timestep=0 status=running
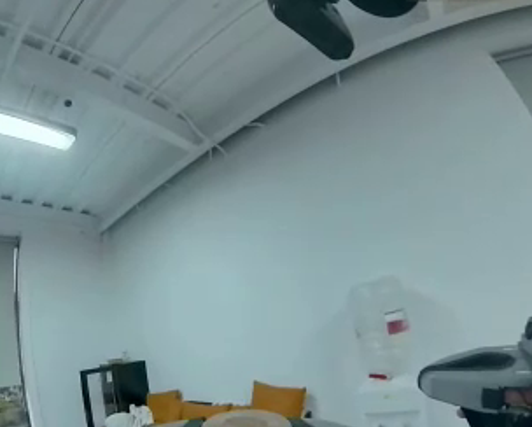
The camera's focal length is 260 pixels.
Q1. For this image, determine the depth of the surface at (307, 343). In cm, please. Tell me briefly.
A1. 158 cm, roughly.

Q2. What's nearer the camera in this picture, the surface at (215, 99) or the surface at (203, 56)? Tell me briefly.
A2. The surface at (203, 56).

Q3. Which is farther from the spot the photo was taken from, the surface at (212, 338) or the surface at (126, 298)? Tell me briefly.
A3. The surface at (126, 298) sits farther back.

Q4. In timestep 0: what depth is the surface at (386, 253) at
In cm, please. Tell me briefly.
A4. Depth: 151 cm.

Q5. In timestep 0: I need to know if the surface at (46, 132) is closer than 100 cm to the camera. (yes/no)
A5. No

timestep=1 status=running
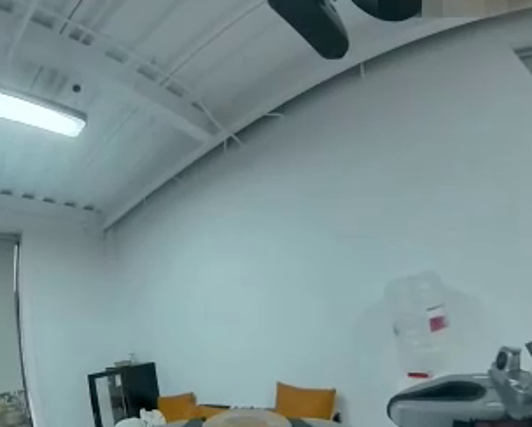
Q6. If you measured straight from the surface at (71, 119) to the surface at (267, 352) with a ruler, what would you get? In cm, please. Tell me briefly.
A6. About 207 cm apart.

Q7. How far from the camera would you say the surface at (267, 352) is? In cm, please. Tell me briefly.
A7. Its depth is about 173 cm.

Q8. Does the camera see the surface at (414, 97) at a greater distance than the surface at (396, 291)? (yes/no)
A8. Yes

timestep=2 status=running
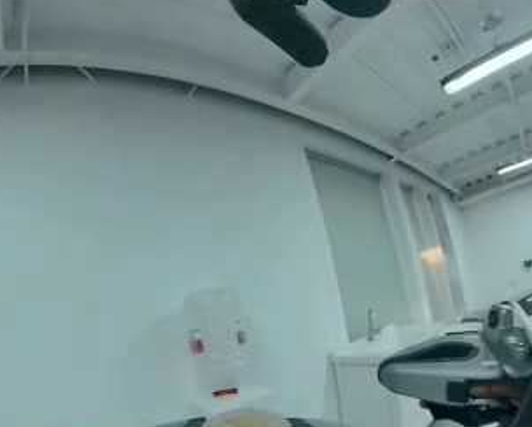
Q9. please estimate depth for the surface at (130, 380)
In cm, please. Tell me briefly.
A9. 96 cm.

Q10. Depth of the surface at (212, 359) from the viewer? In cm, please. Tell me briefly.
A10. Maybe 99 cm.

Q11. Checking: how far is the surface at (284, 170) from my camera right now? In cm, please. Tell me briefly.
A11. It's roughly 221 cm from the lens.

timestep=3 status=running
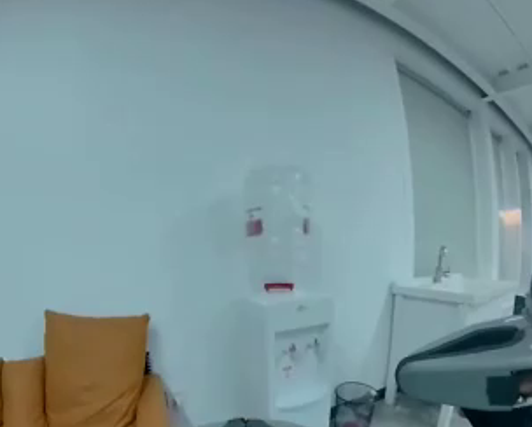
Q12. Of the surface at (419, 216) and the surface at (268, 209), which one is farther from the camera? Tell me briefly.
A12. The surface at (419, 216) is further.

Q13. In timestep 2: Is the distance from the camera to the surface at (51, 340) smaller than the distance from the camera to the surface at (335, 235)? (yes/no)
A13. Yes

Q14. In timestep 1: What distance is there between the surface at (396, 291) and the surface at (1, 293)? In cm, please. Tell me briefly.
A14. roughly 366 cm

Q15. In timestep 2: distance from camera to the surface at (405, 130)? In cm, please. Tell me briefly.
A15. It's roughly 317 cm from the lens.

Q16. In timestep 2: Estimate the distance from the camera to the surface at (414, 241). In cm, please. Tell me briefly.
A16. 309 cm, roughly.

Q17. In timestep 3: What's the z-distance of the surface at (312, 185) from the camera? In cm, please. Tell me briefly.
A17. I'd estimate 147 cm.

